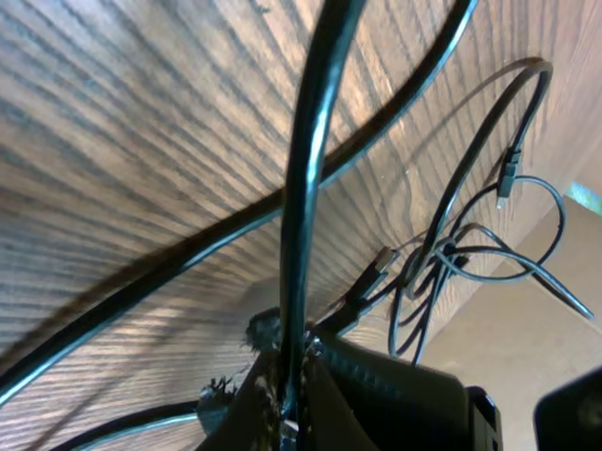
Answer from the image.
which one is more distant the spot at pixel (396, 35) or the spot at pixel (348, 282) Answer: spot at pixel (348, 282)
The spot at pixel (222, 338) from the spot at pixel (151, 311), distance (cm)? Roughly is fine. Number only. Answer: 5
From where this photo was taken, how far away is the spot at pixel (364, 375) (cm)? Roughly is fine. Number only. Answer: 13
how far is it the spot at pixel (186, 252) to the spot at pixel (396, 35)
[cm] Roughly is fine. Number only. Answer: 8
Does the spot at pixel (222, 338) appear closer to the camera than the spot at pixel (151, 311) in this picture? (Y/N) Answer: N
4cm — is the spot at pixel (237, 97) closer than that to the camera? (Y/N) Answer: N
Give me the range from the camera to the spot at pixel (186, 252). [cm] Roughly is fine. Number only. Answer: 10
